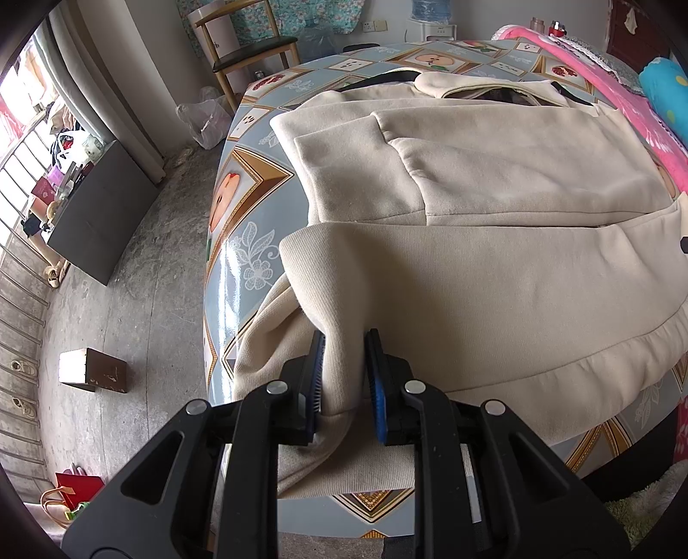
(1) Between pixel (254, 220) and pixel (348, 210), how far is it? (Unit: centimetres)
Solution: 8.6 centimeters
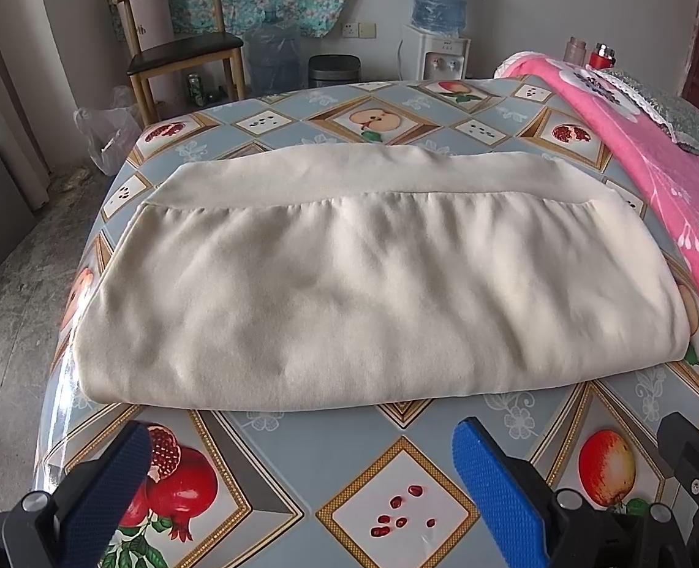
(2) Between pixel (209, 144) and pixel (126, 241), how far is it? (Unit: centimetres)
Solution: 21.7 centimeters
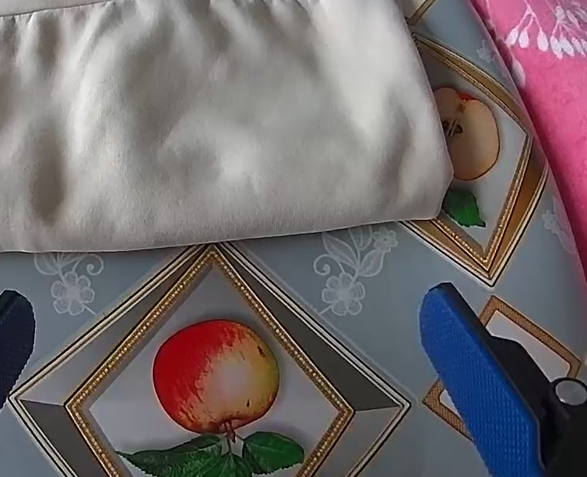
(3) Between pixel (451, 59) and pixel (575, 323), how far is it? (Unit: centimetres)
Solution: 19.7 centimeters
